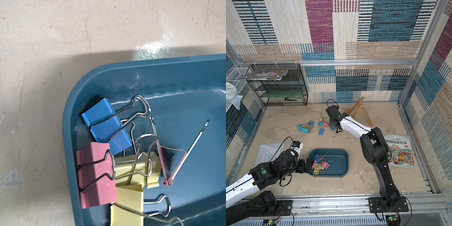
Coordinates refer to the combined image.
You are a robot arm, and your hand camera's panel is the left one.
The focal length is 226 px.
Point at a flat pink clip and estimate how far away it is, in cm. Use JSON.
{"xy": [96, 175], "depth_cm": 19.0}
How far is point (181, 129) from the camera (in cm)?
26.0
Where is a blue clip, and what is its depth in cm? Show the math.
Pixel: (106, 125)
Endpoints: (93, 106), (121, 152)
Size in the image = √((121 − 93)² + (152 − 106)²) = 54 px
Real size ≈ 4.9 cm
Distance = focal length × real size ÷ size in the image = 226 × 4.9 ÷ 54 = 20.5 cm
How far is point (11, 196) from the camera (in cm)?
20.1
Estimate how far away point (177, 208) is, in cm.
23.9
